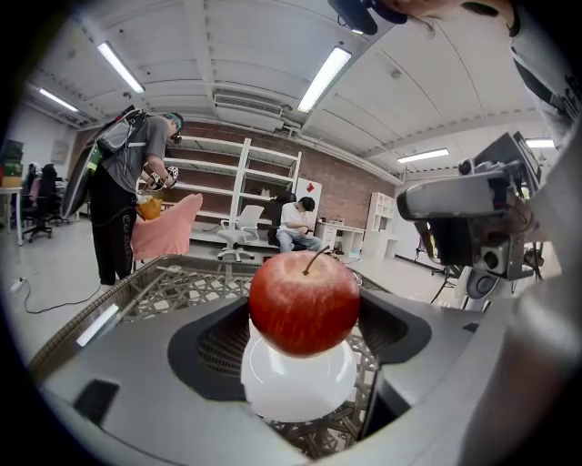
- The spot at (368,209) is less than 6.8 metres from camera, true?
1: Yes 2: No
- 1
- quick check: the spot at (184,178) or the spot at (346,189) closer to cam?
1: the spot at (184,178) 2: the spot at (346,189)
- 1
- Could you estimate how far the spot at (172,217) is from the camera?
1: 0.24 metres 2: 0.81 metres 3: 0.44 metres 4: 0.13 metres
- 2
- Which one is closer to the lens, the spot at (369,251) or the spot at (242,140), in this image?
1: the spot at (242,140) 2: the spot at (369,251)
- 1
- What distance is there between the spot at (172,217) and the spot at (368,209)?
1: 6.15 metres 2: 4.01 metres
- 2
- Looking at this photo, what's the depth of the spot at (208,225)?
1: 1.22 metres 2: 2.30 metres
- 2
